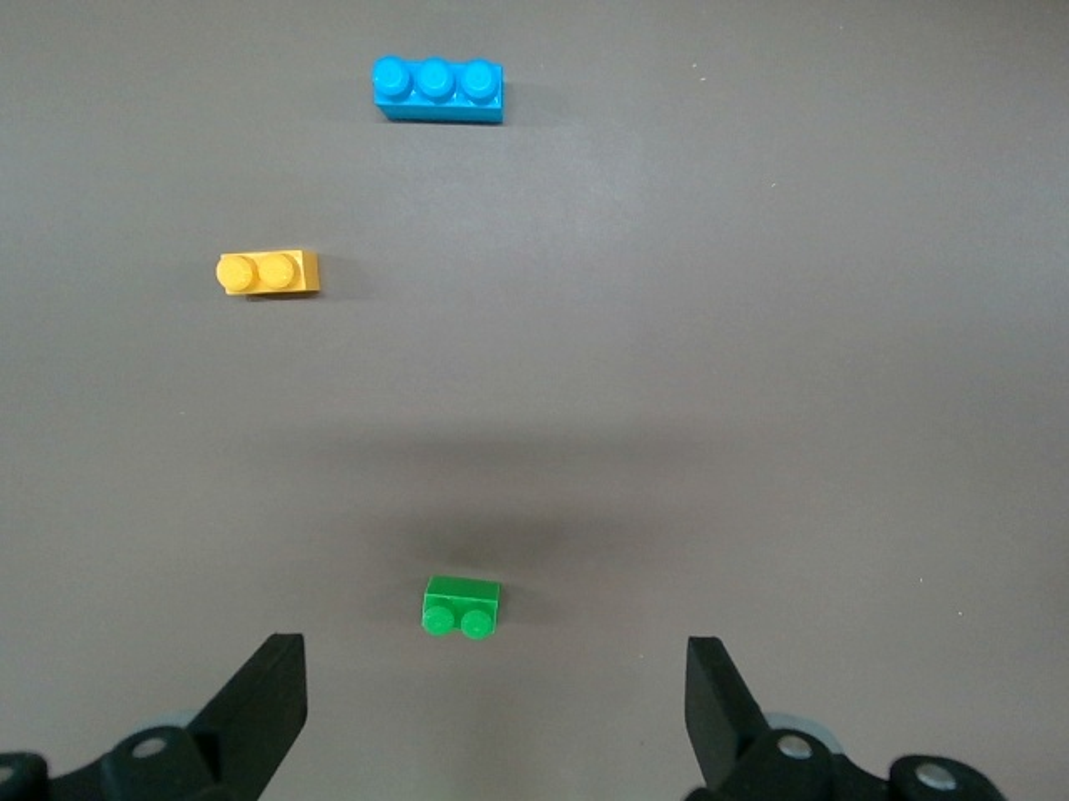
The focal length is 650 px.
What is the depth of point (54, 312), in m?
0.534
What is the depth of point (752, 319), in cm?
55.0
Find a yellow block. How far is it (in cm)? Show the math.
Position in the image: (273, 271)
Opposite edges: (218, 275), (316, 270)
Apparent size = √((316 - 218)² + (275 - 270)²) = 98 px
Actual size ≈ 7.1 cm
Depth = focal length · actual size / apparent size = 650 · 7.1 / 98 = 47.1 cm
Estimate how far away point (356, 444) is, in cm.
56.1
